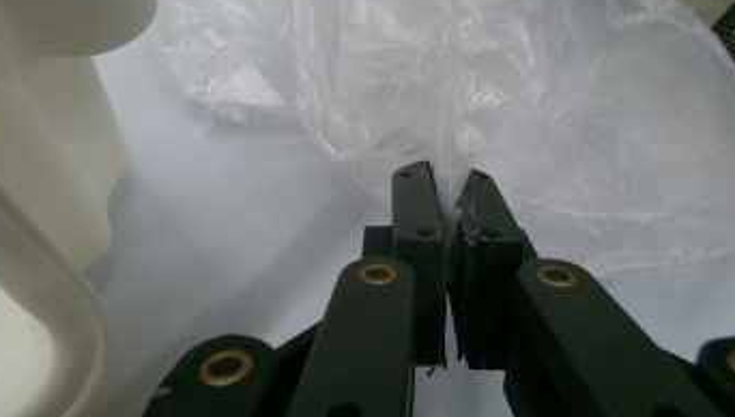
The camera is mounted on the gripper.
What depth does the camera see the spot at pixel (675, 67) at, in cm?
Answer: 15.6 centimeters
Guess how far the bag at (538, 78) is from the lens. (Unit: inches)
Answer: 5.7 inches
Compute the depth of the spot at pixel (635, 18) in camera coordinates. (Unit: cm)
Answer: 16.0 centimeters
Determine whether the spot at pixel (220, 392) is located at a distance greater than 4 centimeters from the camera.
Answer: yes
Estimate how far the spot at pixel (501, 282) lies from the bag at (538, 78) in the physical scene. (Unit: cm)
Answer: 9.2 centimeters
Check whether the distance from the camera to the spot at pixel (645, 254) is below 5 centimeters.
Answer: no
